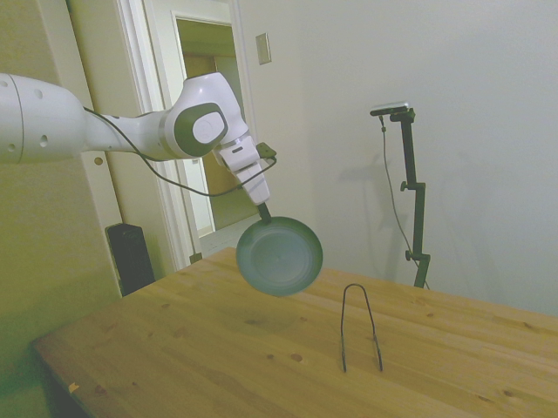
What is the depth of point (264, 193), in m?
0.667
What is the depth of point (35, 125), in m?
0.405
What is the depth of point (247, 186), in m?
0.653
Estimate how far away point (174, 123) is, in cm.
57.1
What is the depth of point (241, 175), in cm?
64.9
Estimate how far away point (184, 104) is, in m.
0.592
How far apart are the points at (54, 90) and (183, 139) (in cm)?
19.3
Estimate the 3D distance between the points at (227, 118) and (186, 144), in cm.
10.9
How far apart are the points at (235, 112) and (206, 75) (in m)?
0.085
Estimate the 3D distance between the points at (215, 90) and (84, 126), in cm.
24.3
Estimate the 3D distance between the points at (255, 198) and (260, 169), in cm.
5.7
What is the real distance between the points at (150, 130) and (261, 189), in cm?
23.0
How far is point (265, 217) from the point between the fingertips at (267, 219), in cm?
1.5
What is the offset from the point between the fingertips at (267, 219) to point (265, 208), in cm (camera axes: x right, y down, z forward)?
-0.3, -2.5, -2.7
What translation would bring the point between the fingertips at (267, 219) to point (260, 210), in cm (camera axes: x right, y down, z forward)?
-1.5, -2.1, -3.0
